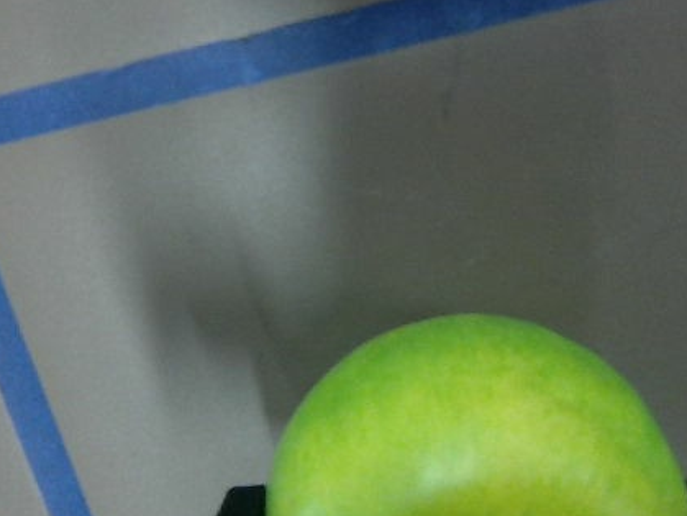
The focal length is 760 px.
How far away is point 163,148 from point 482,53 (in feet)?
0.233

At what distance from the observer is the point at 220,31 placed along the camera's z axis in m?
0.159

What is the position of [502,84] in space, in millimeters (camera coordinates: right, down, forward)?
(34, -37, 158)

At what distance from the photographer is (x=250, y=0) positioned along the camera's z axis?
15.7cm

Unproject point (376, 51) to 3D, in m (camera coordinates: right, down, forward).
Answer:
(0.007, -0.043, 0.158)

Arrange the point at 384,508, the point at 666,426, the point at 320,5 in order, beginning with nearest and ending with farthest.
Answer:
the point at 384,508 → the point at 320,5 → the point at 666,426

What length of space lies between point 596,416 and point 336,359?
0.067 metres

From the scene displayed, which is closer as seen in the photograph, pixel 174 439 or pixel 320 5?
pixel 320 5

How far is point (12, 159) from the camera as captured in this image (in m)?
0.169

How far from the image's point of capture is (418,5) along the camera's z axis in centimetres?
15.5

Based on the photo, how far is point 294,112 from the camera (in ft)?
0.533

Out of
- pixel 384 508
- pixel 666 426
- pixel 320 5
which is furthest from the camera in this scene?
pixel 666 426

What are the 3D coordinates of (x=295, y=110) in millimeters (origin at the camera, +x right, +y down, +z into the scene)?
(-10, -31, 162)

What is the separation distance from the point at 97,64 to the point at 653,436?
5.21 inches

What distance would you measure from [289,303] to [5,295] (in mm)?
63

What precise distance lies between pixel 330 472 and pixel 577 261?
75mm

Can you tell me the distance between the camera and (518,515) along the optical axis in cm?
12.0

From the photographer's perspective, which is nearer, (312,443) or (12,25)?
(312,443)

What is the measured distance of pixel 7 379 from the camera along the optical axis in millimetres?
183

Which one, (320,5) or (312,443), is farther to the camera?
(320,5)

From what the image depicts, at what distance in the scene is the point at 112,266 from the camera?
174 mm

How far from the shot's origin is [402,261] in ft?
0.557
